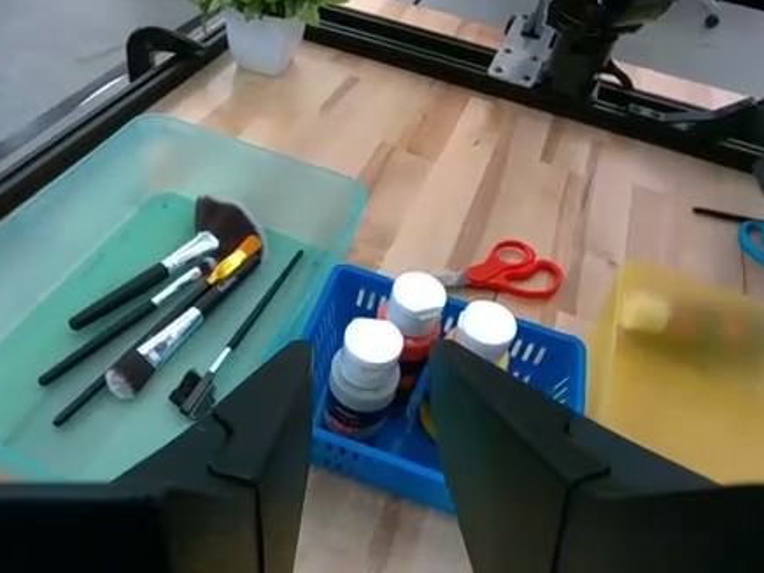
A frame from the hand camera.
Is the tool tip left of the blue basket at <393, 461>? yes
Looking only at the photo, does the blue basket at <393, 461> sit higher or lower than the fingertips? lower
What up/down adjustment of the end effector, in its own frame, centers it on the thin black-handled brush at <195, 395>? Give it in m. down by 0.13 m
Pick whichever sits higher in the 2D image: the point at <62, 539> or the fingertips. the fingertips
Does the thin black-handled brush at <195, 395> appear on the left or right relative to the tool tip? left
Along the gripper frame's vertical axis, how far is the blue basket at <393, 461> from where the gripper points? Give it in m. down by 0.12 m
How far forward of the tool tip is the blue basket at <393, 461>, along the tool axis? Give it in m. 0.12 m
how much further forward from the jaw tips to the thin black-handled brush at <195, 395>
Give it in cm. 19 cm
